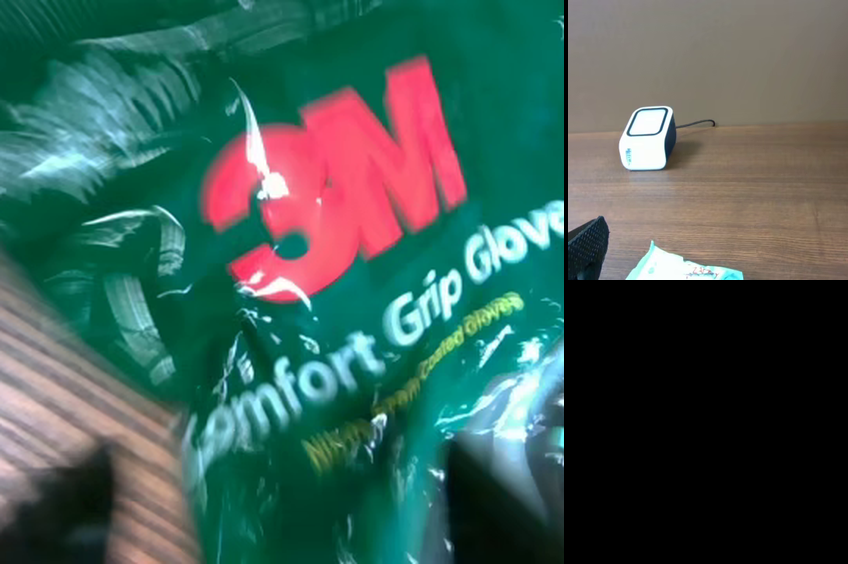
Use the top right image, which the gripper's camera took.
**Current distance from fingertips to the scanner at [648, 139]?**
40.4 centimetres

